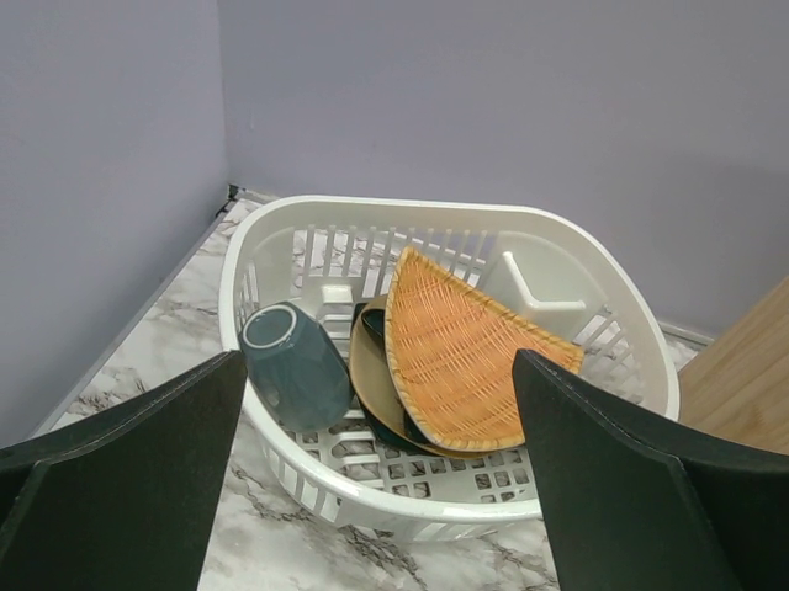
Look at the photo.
> What's the camera's distance to the white slotted basket located at (443, 217)?
A: 251 millimetres
B: 2366 millimetres
C: 530 millimetres
D: 1120 millimetres
C
> Is 200 millimetres more than the distance from the fingertips to the orange woven wedge located at (467, 356)?
A: No
B: Yes
A
> left or right for the grey-blue cup located at (296, 363)
A: right
B: left
B
> Operator question: is the white slotted basket located at (443, 217) to the gripper's left in this view?
A: No
B: Yes
A
> Still short of the grey-blue cup located at (296, 363) after the jaws advance 60 millimetres straight ahead?
A: Yes
B: No
A
